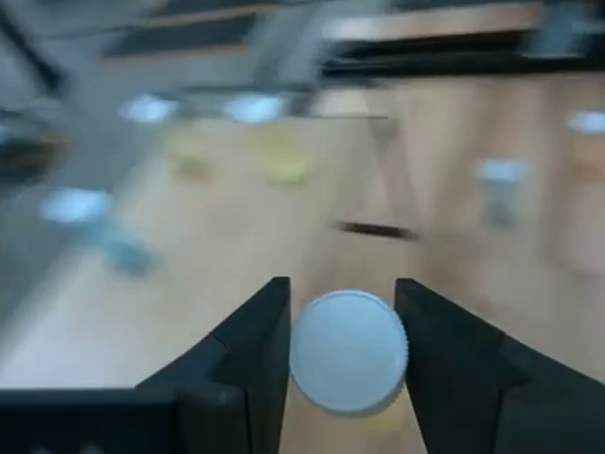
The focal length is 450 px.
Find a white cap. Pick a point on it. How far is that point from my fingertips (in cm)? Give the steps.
Where the fingertips would meet: at (345, 298), depth ≈ 11.0 cm
White cap: at (349, 354), depth ≈ 9.3 cm
Ahead = object depth - fingertip depth = 9.3 - 11.0 = -1.7 cm
Right of the fingertips ≈ 0.0 cm
Down from the fingertips ≈ 0.9 cm
Straight-line distance = √(ahead² + right² + down²) = √((-1.7)² + 0.0² + 0.9²) = 1.9 cm
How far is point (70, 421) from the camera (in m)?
0.036
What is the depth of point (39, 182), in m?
2.464
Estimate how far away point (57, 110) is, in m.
3.003
